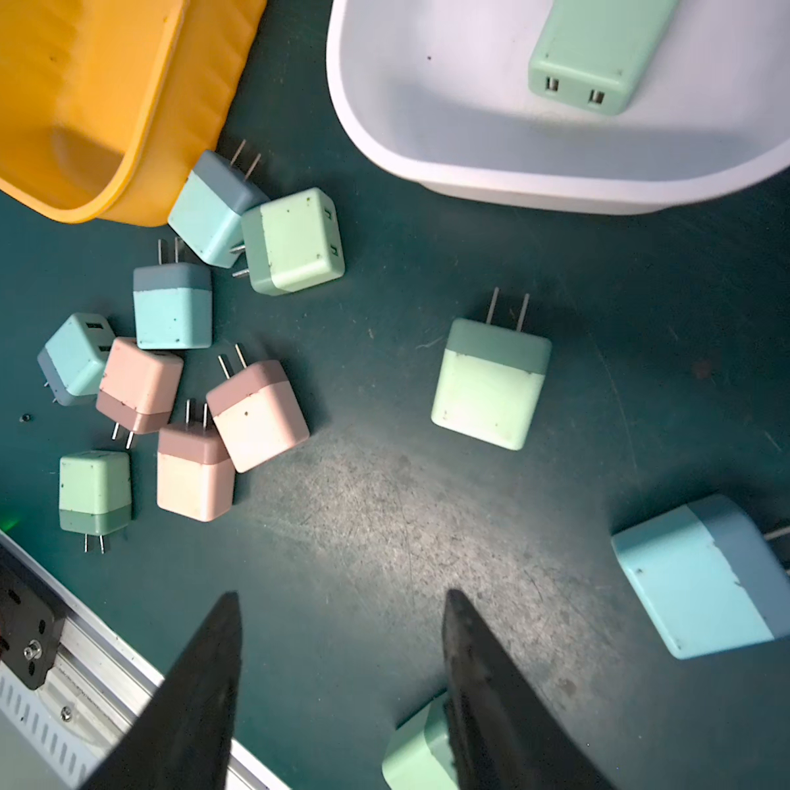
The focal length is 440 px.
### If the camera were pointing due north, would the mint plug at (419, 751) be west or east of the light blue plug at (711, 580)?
west

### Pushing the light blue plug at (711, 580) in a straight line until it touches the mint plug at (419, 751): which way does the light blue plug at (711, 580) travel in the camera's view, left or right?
left

